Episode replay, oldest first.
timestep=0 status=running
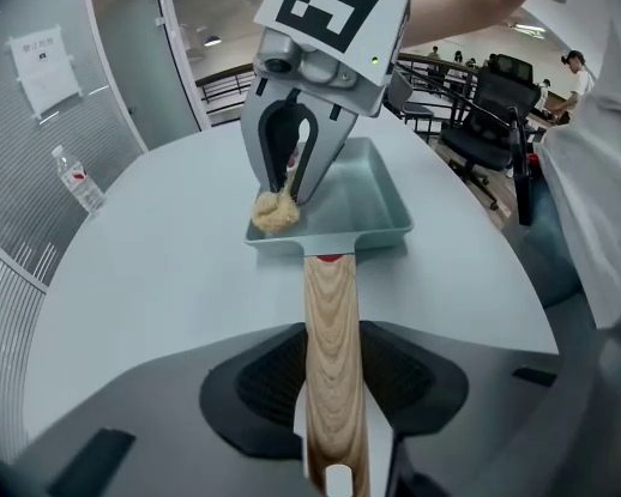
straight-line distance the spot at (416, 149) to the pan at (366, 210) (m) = 0.21
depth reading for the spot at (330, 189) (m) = 0.24
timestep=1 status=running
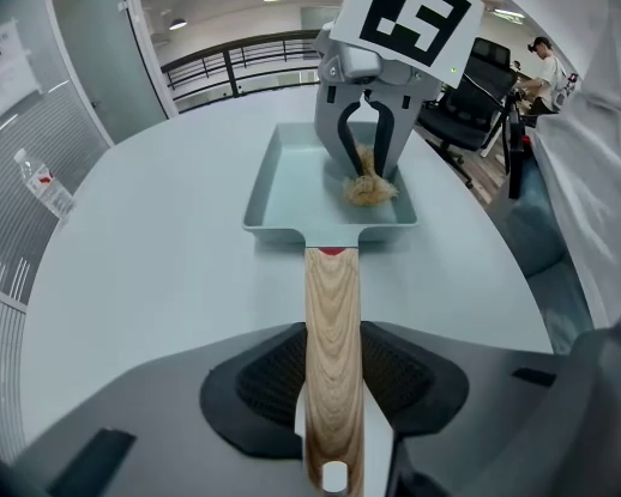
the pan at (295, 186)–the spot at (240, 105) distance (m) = 0.35
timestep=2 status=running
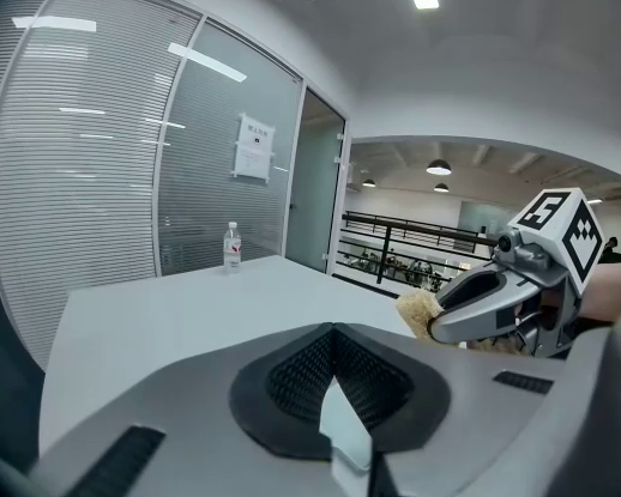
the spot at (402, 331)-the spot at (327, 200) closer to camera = spot at (402, 331)
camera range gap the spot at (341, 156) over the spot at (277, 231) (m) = 0.44
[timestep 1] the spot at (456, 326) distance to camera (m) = 0.13
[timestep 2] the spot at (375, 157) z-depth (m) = 3.33
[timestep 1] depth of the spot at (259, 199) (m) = 0.19
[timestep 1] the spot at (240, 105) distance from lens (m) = 0.36
